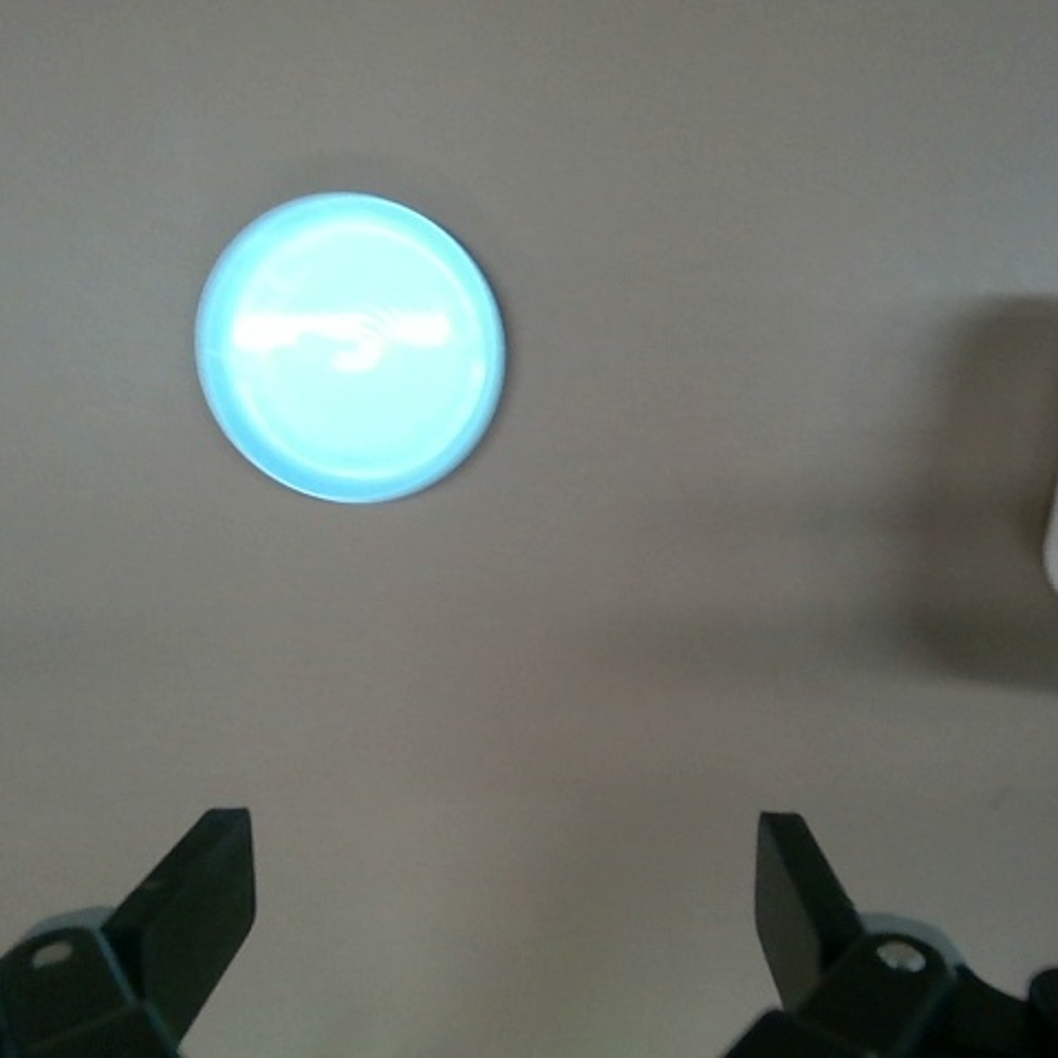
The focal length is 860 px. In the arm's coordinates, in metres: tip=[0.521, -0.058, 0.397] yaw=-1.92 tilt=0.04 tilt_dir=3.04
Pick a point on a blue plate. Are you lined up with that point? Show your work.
Blue plate: at (353, 351)
Where the gripper would land: (537, 557)
Error right in the image ≈ -0.112 m
Error up in the image ≈ 0.136 m
Image right, in the arm's axes = (cos(yaw), sin(yaw)) = (cos(-1.92), sin(-1.92)) = (-0.342, -0.940)
Image up, in the arm's axes = (-sin(yaw), cos(yaw)) = (0.940, -0.342)
Move = error right · image right + error up · image up = -0.112 · (-0.342, -0.940) + 0.136 · (0.940, -0.342) = (0.166, 0.059) m
New position = tip + move = (0.521, -0.058) + (0.166, 0.059) = (0.687, 0.001) m
Distance to move = √(0.166² + 0.059²) = 0.176 m
Lined up (within 0.02 m)? 0.176 ≥ 0.02, so no
